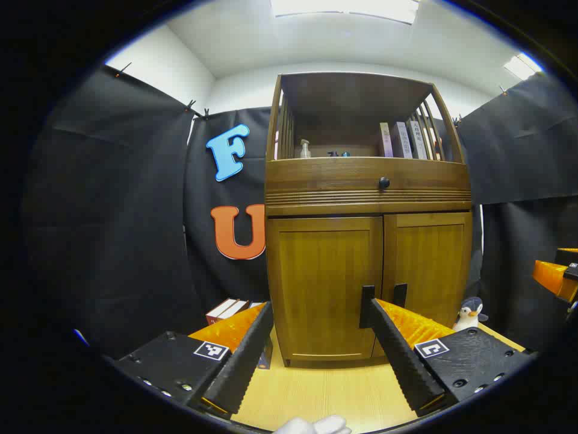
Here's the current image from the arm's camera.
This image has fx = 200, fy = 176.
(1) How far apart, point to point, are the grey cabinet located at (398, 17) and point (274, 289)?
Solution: no grey cabinet visible
